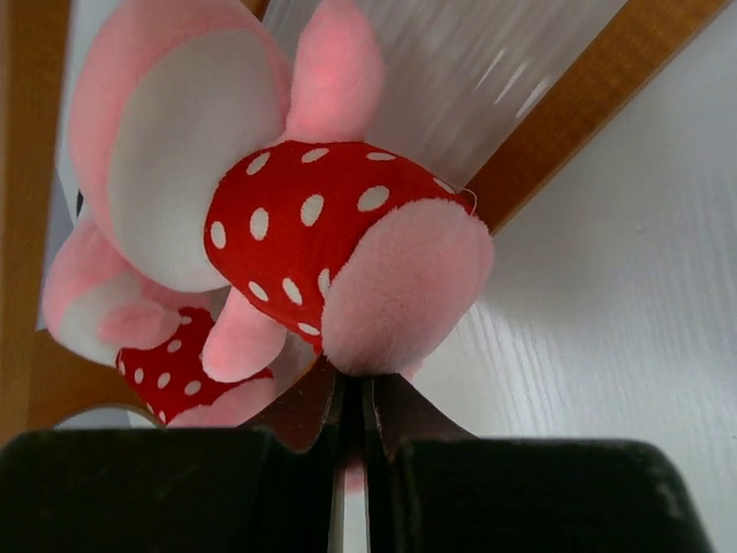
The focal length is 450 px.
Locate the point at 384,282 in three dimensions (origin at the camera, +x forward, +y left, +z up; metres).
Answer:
(0.107, -0.004, -0.001)

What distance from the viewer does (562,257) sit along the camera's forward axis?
6.76 inches

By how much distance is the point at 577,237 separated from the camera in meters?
0.167

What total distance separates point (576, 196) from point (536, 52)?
0.054m

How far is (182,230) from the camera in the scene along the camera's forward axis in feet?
0.490

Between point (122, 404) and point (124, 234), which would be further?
point (122, 404)

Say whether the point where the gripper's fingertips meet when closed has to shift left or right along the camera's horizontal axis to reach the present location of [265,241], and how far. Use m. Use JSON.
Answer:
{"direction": "left", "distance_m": 0.026}

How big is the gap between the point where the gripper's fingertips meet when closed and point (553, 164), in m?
0.088

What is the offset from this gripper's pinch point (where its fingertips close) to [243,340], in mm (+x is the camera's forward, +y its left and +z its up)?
(23, 44, -3)

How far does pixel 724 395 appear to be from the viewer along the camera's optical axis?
0.146 meters

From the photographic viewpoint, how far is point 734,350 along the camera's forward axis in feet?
0.466

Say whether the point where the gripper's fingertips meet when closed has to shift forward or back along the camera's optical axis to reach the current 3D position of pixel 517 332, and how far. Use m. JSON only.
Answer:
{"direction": "forward", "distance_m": 0.041}

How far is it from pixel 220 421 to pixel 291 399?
0.526 feet

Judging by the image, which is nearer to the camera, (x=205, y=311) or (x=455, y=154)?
(x=455, y=154)

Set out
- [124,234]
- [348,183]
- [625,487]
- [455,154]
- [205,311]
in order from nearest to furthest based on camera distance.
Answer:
1. [625,487]
2. [348,183]
3. [124,234]
4. [455,154]
5. [205,311]

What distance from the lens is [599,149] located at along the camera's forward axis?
156 mm

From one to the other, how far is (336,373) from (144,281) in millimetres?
187

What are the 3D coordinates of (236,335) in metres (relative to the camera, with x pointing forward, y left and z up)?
(0.171, 0.050, -0.021)

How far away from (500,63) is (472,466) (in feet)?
0.569

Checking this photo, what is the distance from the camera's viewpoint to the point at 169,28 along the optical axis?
0.132 meters

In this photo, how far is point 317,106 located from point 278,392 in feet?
0.596

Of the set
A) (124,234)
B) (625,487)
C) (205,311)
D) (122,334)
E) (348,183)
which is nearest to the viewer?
(625,487)

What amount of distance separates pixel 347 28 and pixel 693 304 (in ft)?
0.456

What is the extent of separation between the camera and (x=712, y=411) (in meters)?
0.149

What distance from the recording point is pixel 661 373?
15.7 centimetres

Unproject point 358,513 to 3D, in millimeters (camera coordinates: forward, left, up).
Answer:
(284, 6, -147)

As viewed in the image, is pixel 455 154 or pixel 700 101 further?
pixel 455 154
